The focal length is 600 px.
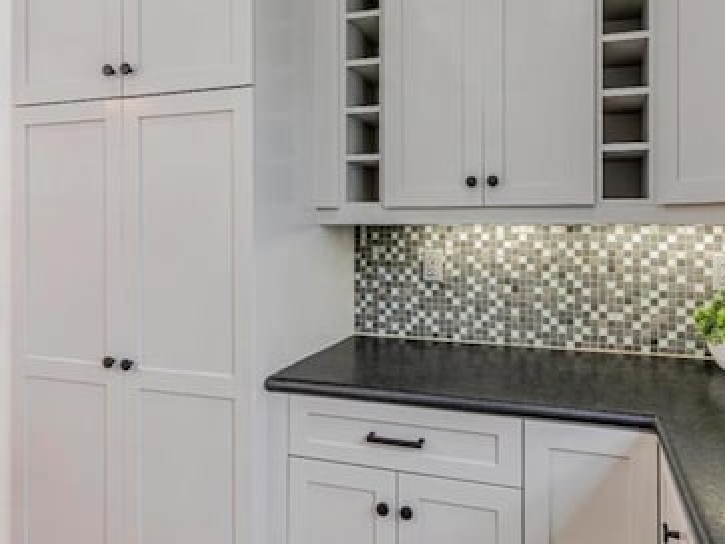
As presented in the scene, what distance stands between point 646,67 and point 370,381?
4.11 feet

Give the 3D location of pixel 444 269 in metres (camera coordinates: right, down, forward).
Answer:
(0.30, -0.01, 2.21)

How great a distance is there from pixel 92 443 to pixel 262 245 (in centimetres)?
83

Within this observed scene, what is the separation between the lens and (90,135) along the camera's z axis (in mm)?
1858

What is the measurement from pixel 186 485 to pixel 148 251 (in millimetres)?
683

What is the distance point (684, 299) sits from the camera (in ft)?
6.33

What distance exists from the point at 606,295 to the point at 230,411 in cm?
126

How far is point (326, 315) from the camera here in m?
2.14

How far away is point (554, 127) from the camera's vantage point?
174 centimetres

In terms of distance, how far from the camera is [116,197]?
1.82m

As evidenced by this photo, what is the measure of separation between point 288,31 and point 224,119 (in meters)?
0.38

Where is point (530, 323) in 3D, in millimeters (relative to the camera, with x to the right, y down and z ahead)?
(590, 175, 2113)

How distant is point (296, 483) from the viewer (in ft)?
5.80

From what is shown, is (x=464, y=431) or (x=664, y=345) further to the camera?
(x=664, y=345)

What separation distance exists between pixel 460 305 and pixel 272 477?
876mm

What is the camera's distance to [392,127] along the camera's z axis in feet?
6.26

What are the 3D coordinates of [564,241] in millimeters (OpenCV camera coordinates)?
(695, -109, 2052)

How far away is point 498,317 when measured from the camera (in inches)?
84.8

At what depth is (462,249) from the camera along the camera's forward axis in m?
2.18

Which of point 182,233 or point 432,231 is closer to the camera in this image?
point 182,233
